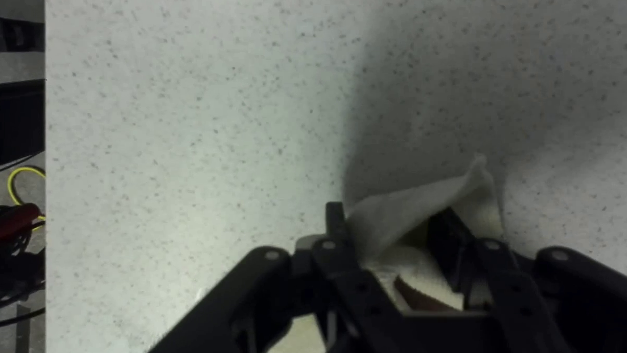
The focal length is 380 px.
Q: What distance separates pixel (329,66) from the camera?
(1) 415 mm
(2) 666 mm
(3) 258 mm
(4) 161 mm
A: 4
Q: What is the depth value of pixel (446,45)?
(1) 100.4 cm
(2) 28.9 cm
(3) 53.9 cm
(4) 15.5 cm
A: 4
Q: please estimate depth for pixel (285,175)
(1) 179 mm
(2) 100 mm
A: 1
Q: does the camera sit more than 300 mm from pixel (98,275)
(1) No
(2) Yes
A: 1
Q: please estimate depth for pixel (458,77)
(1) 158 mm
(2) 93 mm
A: 1
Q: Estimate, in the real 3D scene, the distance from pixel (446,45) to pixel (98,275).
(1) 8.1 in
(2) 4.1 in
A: 1
